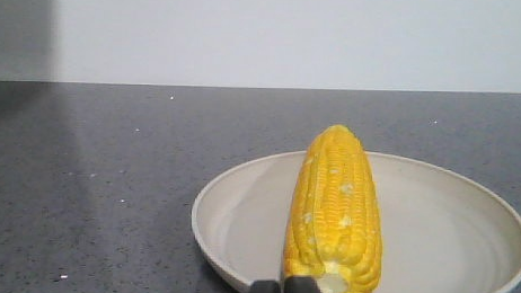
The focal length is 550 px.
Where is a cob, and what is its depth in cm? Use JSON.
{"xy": [334, 247], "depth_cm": 26.8}
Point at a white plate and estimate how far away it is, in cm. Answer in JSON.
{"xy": [457, 243], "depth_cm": 33.9}
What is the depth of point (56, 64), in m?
0.652
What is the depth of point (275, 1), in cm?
62.8
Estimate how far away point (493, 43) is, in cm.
65.4
